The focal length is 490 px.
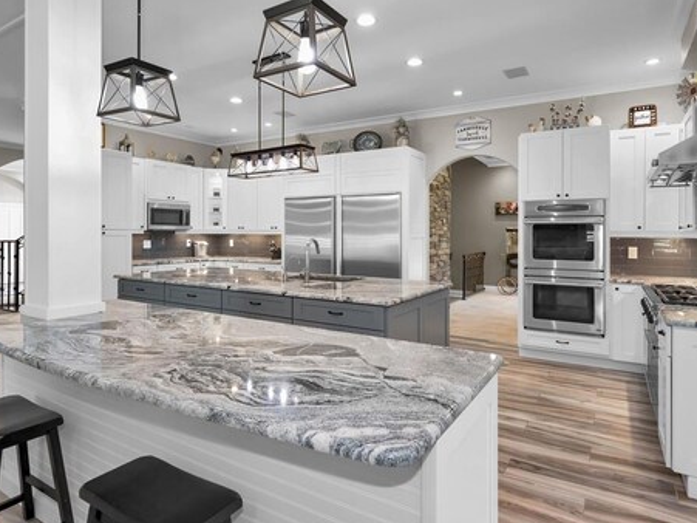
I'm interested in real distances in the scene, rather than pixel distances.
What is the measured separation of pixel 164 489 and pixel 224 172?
22.3 ft

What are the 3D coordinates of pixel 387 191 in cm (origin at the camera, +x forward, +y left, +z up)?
(599, -48, 86)

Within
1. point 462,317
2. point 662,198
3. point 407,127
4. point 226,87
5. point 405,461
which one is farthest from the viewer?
point 462,317

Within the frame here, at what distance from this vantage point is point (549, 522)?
7.07ft

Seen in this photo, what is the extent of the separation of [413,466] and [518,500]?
154 centimetres

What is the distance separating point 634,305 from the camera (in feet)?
14.4

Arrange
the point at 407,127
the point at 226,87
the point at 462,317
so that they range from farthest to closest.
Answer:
the point at 462,317, the point at 407,127, the point at 226,87

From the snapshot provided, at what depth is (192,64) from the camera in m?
4.64

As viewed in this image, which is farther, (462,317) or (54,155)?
(462,317)

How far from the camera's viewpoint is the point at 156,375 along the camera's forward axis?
148 centimetres

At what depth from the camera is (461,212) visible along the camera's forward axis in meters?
11.6

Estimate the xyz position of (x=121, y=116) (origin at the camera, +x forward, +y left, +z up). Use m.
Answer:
(2.15, 1.00, 0.63)

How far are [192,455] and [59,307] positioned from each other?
4.37 feet

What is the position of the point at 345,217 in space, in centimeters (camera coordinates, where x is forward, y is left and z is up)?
(626, 4, 56)

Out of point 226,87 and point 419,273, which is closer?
point 226,87

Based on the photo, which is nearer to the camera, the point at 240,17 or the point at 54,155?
the point at 54,155

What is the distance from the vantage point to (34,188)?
241 centimetres

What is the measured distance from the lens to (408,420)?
111cm

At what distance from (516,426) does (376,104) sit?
4.13m

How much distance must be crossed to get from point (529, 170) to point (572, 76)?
1047 millimetres

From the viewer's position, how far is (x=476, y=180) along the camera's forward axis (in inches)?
451

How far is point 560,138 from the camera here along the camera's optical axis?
15.5 feet

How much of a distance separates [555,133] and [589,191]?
2.13 feet
